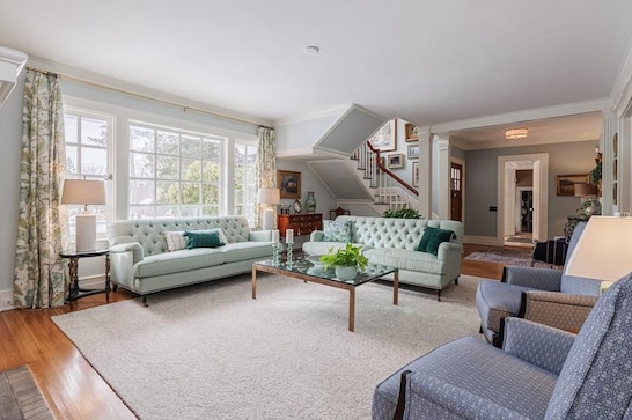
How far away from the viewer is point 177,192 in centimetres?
499

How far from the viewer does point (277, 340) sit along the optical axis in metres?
2.65

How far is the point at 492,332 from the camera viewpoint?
2229mm

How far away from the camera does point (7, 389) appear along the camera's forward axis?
1995 millimetres

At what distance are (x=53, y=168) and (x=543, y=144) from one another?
8.77 meters

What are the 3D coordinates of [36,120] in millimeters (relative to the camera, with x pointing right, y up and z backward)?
(-2913, 930, -3459)

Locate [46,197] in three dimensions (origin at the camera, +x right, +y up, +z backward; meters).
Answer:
(-2.85, 0.14, -3.52)

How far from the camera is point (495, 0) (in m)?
2.38

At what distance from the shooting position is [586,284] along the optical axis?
227 centimetres

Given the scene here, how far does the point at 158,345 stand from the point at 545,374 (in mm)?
2475

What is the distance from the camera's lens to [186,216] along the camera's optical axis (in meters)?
5.06

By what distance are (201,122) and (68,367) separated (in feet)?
12.3

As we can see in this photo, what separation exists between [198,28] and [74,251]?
2.71m

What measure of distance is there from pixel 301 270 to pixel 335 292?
0.74 m

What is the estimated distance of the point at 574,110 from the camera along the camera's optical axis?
15.8 feet

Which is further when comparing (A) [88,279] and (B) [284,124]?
(B) [284,124]

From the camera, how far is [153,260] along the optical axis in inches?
139

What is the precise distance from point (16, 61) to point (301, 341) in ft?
7.97

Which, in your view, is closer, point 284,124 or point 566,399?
point 566,399

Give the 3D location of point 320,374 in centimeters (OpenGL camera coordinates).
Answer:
(3, -106, -217)

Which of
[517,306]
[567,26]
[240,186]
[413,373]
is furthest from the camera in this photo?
[240,186]

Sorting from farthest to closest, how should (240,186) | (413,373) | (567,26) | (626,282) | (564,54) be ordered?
(240,186) → (564,54) → (567,26) → (413,373) → (626,282)

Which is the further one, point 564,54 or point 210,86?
point 210,86
